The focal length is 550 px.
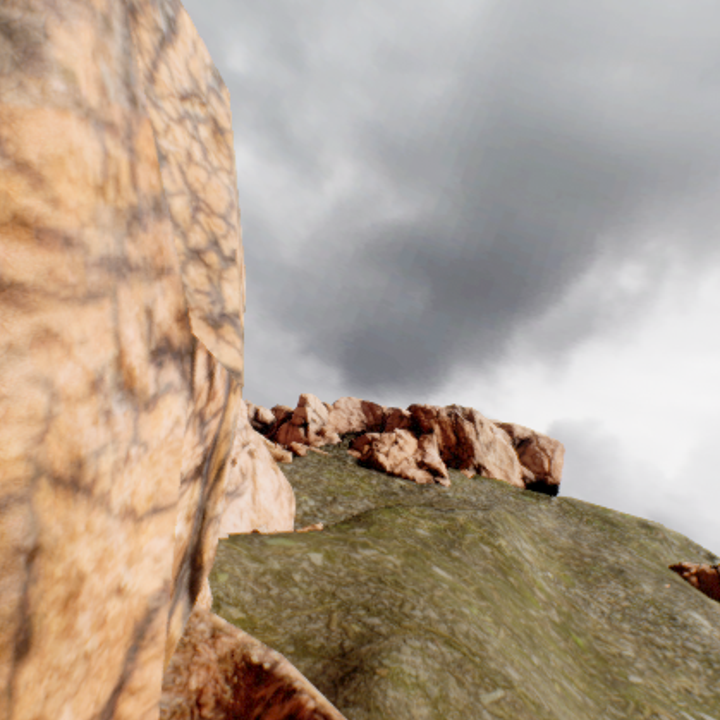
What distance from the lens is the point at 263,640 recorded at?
56.2ft

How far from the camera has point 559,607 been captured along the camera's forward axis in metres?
33.1

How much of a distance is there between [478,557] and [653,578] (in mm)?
28748

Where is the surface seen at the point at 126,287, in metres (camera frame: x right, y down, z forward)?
(-1.84, -0.57, 4.44)

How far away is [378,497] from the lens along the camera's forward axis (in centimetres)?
6169

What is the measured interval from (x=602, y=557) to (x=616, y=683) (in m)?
31.1

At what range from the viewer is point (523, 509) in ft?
217

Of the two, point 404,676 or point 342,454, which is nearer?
point 404,676

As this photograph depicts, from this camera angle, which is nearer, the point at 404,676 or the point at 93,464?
the point at 93,464

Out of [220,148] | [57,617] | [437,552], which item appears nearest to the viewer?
[57,617]

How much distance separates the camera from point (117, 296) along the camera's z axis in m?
4.34

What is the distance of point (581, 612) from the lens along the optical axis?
115 ft

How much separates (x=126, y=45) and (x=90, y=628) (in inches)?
176

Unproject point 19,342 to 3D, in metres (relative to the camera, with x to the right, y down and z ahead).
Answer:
(-2.09, -0.10, 3.49)

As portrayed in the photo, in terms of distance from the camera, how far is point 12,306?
3.44 m

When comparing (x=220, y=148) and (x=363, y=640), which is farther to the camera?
(x=363, y=640)

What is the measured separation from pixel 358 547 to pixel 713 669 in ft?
78.3

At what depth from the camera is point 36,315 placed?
3557mm

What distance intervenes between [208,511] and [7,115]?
5817mm

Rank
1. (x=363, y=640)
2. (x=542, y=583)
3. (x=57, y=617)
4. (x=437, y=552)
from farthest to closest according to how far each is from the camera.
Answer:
1. (x=542, y=583)
2. (x=437, y=552)
3. (x=363, y=640)
4. (x=57, y=617)

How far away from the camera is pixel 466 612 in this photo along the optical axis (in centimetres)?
2204

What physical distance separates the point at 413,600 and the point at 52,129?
2137 cm

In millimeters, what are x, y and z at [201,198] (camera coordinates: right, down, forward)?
(-2306, -2368, 8224)
